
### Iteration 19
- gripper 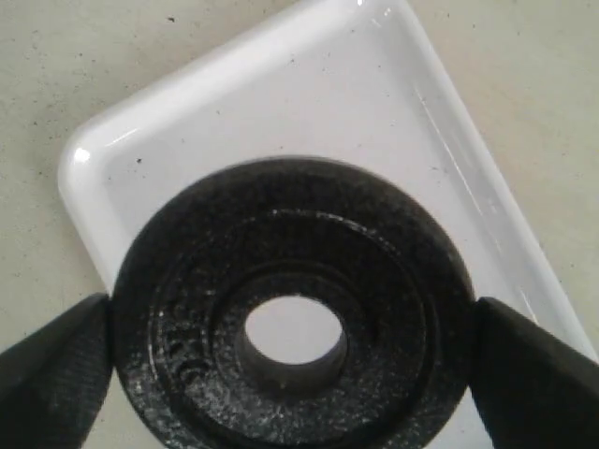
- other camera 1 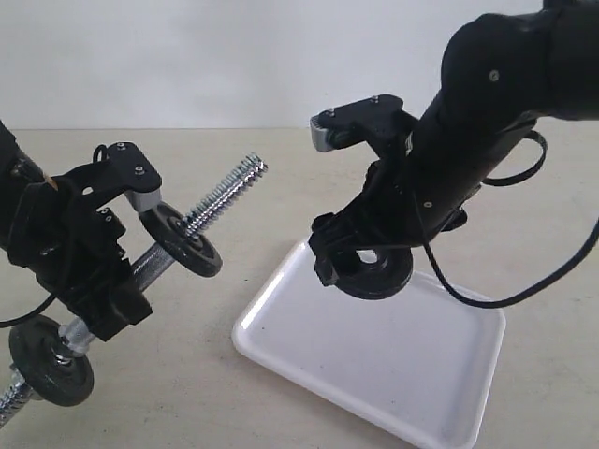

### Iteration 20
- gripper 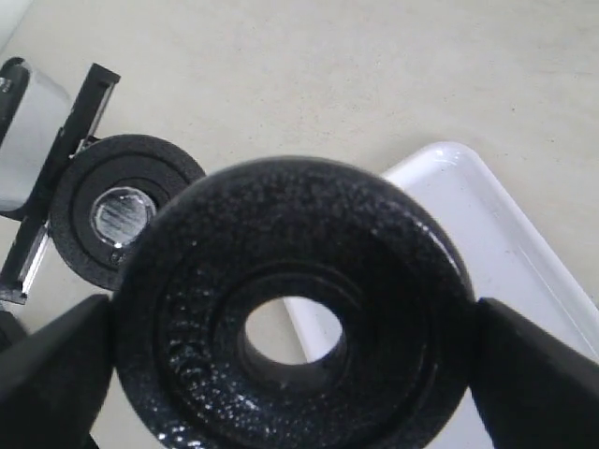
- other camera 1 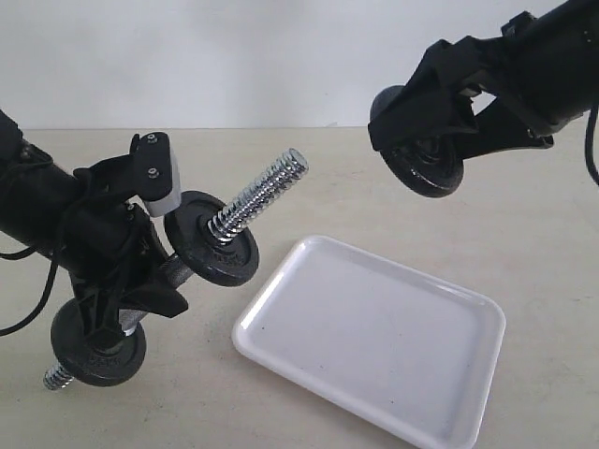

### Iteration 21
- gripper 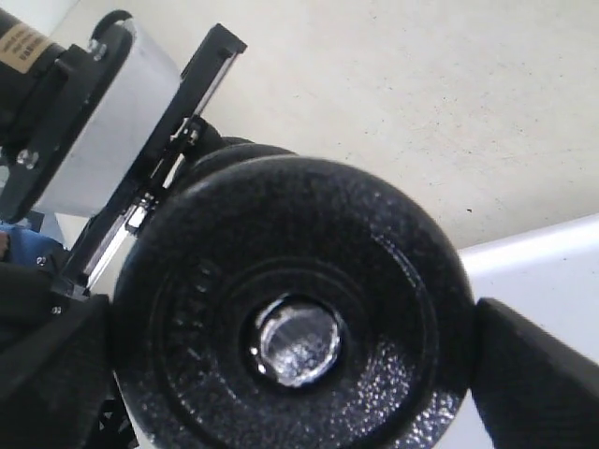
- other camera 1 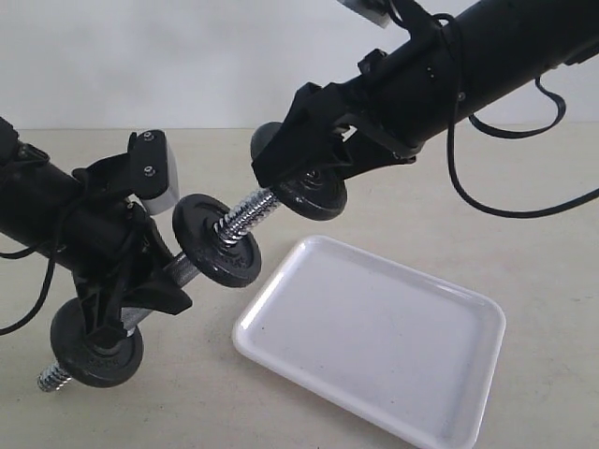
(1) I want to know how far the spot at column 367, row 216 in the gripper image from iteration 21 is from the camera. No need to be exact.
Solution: Estimated at 4 in.
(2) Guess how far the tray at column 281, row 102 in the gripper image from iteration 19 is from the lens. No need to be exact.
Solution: About 9 in.
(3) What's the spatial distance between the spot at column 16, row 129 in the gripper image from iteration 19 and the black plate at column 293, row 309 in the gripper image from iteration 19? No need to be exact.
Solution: Roughly 9 in.
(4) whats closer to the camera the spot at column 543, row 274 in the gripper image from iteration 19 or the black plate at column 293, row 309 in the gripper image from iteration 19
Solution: The black plate at column 293, row 309 in the gripper image from iteration 19, by the look of it.
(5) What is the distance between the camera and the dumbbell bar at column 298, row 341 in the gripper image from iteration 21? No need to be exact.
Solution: 3 in from the camera.
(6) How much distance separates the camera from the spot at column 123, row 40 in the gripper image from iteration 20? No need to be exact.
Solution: About 26 in.
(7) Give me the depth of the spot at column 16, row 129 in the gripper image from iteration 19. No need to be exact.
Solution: Approximately 10 in.
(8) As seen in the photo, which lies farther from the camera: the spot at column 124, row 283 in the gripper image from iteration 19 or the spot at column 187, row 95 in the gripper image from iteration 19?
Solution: My answer is the spot at column 187, row 95 in the gripper image from iteration 19.
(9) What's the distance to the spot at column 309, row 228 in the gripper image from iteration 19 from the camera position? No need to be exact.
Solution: Its depth is about 4 in.
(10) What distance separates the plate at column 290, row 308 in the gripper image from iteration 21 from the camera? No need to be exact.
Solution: Approximately 4 in.
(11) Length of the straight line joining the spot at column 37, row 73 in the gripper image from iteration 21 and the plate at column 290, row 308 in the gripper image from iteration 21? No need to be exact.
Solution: roughly 6 in
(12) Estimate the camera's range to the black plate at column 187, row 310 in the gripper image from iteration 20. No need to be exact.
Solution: The depth is 4 in.
